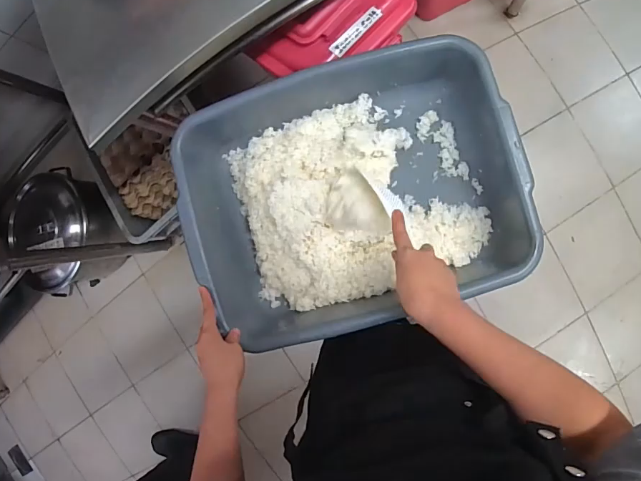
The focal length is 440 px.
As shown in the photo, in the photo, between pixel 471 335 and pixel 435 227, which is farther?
pixel 435 227

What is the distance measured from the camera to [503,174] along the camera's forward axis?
62.4cm

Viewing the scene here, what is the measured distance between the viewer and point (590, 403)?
316mm

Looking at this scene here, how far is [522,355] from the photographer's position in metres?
0.385

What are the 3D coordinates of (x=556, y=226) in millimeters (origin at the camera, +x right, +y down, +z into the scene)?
(749, -57, 1262)

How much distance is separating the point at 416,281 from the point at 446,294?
3.7 cm

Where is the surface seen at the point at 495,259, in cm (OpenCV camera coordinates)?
(28.2, 2.8, 67.2)

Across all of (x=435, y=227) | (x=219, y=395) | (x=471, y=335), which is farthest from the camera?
(x=435, y=227)

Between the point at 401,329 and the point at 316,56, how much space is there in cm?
51.9

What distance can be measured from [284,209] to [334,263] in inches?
4.60

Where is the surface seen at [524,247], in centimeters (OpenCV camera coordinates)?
(29.3, 0.7, 58.6)

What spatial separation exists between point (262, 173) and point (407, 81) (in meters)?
0.283

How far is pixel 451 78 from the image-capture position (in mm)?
643

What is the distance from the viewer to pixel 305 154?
2.309 feet

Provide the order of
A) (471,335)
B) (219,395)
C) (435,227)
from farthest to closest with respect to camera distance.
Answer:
(435,227) > (219,395) > (471,335)

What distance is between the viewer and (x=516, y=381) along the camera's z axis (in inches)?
14.15

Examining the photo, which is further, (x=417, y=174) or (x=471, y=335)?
(x=417, y=174)

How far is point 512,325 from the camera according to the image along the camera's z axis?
1.320 meters

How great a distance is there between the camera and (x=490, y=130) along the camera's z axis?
626mm

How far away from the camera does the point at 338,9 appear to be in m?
0.743

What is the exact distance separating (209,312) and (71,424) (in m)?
1.524

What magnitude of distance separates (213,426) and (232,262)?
11.78 inches
